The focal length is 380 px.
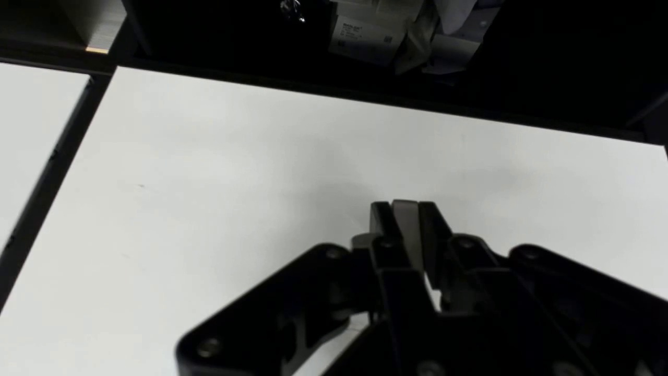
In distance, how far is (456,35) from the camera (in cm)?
52.6

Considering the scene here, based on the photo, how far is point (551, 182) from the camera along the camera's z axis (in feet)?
0.759

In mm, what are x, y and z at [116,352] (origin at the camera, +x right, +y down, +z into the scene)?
(-97, 72, 169)

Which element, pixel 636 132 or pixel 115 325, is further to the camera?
pixel 636 132

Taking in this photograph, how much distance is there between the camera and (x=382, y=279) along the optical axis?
0.100 metres

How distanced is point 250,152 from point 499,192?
14.8 centimetres

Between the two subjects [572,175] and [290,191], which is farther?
[572,175]

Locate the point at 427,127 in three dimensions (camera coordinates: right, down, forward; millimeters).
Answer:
(57, -39, 242)

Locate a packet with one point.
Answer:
(368, 38)

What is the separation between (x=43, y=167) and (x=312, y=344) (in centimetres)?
18.9

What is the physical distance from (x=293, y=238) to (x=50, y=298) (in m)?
0.115

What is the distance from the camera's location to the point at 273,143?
226 mm

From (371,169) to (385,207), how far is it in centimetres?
6.7

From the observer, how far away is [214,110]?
232 millimetres

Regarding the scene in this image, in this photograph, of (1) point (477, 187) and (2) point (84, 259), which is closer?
(2) point (84, 259)

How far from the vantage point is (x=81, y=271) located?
0.603 ft

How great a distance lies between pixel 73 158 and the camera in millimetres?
212

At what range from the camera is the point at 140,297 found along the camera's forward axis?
7.11 inches
